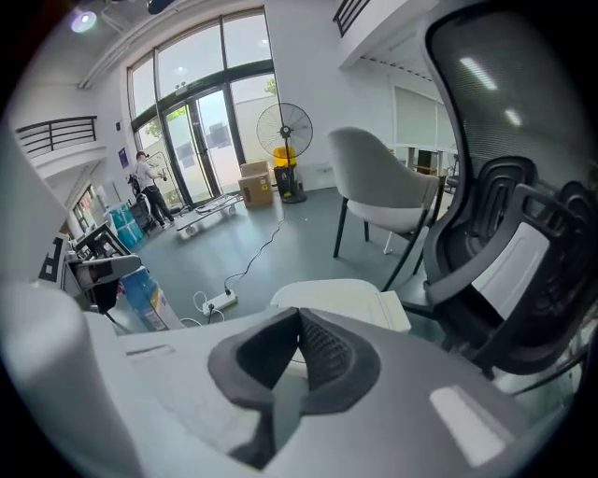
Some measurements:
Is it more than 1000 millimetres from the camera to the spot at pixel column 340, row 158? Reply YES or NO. NO
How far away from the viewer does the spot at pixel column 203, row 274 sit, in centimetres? 103.6
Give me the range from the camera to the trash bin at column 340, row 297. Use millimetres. 339
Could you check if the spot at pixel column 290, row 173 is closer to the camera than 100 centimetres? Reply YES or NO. NO
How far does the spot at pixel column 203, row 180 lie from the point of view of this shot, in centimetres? 272.7
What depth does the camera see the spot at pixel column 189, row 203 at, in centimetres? 285.1
